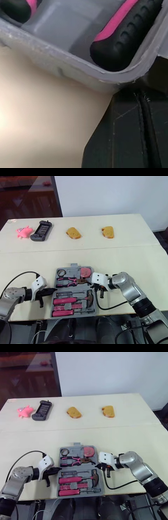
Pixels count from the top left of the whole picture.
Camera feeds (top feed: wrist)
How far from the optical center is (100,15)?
105mm

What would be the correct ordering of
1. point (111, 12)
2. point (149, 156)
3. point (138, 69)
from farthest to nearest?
point (111, 12), point (138, 69), point (149, 156)

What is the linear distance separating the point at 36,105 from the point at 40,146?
1.5cm

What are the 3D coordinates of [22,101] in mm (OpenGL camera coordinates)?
(-23, -6, -97)

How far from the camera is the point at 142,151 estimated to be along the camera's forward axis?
0.193ft

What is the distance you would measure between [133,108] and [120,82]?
11 mm

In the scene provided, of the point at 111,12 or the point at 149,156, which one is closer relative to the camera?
the point at 149,156

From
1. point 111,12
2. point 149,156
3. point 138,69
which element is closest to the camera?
point 149,156

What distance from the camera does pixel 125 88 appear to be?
0.086 metres

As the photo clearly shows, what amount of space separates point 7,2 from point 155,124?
2.70 inches

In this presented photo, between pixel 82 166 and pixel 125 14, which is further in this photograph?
pixel 125 14

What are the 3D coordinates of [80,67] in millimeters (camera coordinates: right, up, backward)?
(-1, 6, -86)

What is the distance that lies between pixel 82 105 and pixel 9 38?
0.113 feet

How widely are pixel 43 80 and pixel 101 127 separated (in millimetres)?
36

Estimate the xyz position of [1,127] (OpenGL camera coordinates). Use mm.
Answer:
(-29, -15, -96)

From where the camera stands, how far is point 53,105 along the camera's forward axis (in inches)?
3.78

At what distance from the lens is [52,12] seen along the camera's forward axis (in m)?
0.107

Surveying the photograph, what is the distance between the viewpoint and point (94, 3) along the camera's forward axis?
4.22 inches

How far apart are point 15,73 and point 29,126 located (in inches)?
0.82

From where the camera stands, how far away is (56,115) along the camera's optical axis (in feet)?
0.312

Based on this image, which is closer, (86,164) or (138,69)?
(86,164)

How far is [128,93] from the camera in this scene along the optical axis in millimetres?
84

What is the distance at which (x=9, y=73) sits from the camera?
0.327 ft
